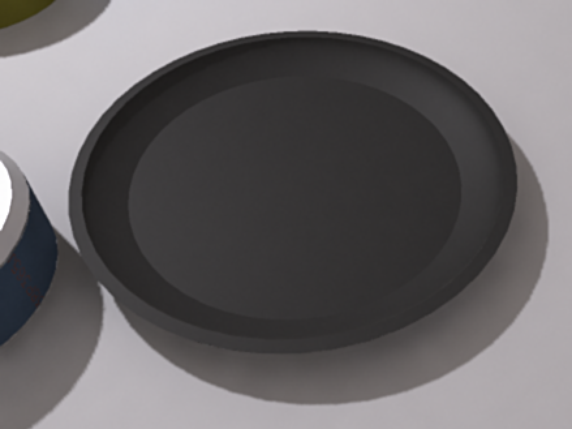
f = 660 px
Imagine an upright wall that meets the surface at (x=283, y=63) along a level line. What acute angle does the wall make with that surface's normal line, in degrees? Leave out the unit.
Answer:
31
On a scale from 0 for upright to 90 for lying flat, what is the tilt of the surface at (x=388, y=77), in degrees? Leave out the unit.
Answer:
59
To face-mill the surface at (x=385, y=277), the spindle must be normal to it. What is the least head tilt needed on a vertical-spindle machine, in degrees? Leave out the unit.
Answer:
0
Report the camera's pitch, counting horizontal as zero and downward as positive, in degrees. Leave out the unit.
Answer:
48
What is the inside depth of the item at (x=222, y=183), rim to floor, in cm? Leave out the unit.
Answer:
1.1
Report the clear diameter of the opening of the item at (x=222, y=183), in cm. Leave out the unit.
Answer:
15.4
